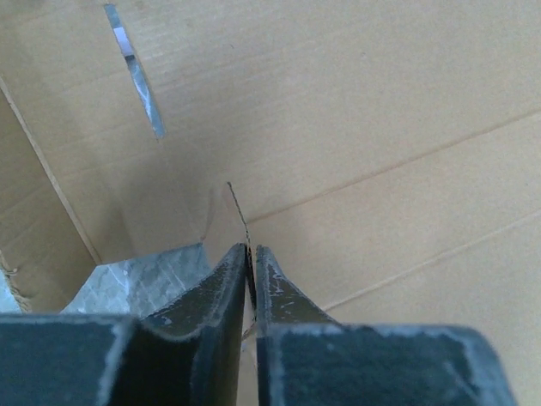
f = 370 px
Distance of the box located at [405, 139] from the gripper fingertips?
~15 centimeters
